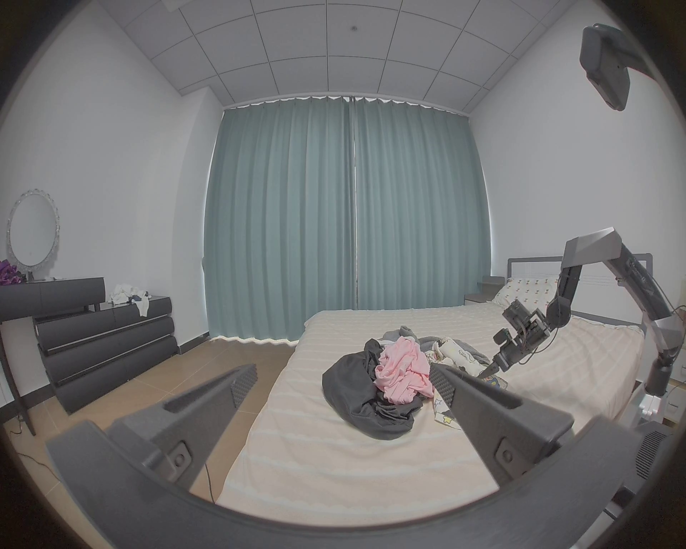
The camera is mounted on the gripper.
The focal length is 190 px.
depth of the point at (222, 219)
About 1.75 meters
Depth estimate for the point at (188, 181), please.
About 1.38 meters
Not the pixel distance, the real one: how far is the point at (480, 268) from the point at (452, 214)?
About 0.74 meters
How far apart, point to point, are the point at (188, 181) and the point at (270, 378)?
About 1.96 meters
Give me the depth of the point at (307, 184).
About 1.76 meters
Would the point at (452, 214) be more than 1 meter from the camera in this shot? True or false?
True
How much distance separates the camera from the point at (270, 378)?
About 1.20 meters
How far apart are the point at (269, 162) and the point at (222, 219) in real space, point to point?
About 0.80 meters
